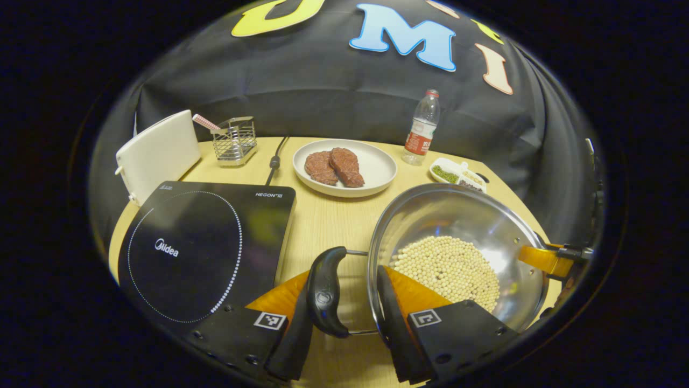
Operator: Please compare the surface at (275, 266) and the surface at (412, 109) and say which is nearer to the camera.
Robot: The surface at (275, 266) is in front.
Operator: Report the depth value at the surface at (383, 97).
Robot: Maybe 17.4 inches.
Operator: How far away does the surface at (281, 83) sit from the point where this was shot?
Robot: The surface at (281, 83) sits about 14.8 inches away.
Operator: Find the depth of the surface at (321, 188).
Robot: Estimated at 10.6 inches.
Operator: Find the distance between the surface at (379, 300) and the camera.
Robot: About 3.8 inches.
